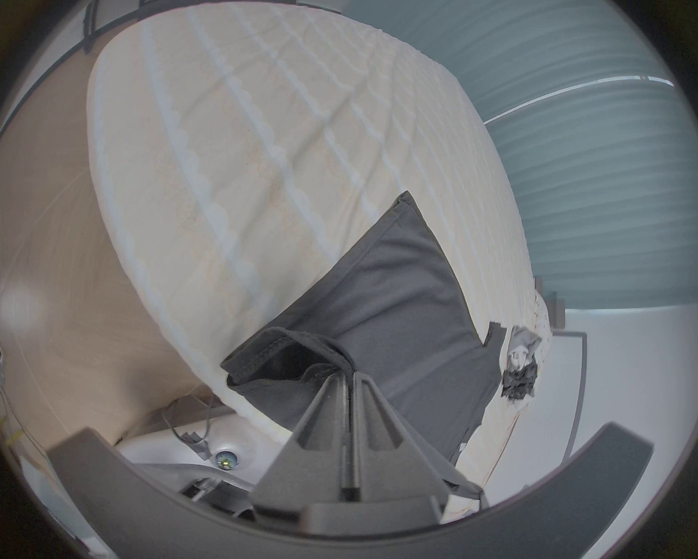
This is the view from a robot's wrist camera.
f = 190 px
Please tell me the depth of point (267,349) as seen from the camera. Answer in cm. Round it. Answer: I'd estimate 13cm.
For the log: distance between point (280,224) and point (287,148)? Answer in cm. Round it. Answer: ~8cm
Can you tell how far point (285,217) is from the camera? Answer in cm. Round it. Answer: It's about 16cm away.
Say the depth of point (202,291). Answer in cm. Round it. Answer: 12cm.
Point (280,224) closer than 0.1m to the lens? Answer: No
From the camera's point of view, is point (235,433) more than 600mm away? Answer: No
